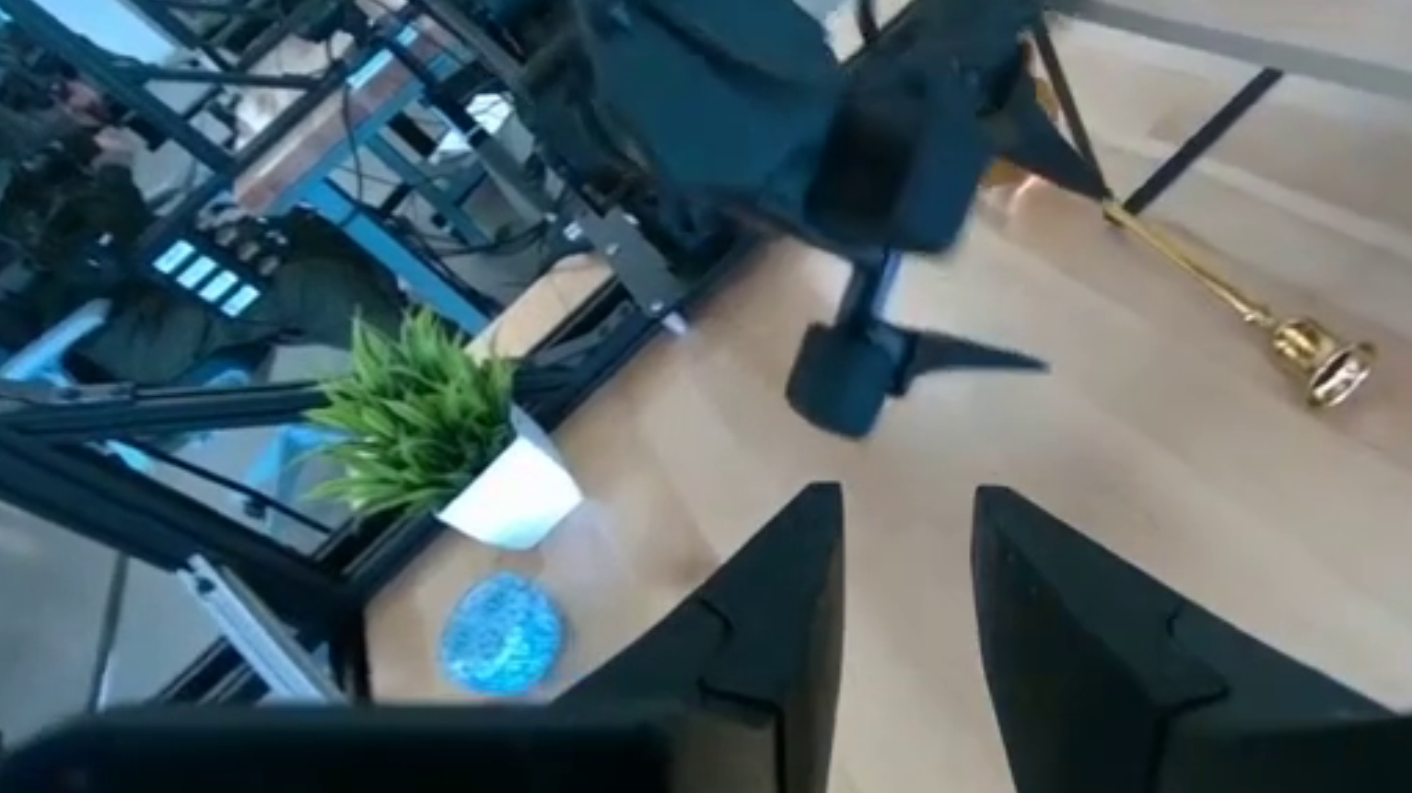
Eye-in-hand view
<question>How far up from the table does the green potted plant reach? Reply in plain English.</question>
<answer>It's 14.3 cm tall.</answer>
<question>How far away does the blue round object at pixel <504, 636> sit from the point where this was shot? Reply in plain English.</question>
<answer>The depth is 46.8 cm.</answer>
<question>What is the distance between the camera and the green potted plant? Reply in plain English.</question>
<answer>It's 47.9 cm away.</answer>
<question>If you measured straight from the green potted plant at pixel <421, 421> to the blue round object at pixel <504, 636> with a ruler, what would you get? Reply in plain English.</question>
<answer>Roughly 12.3 cm.</answer>
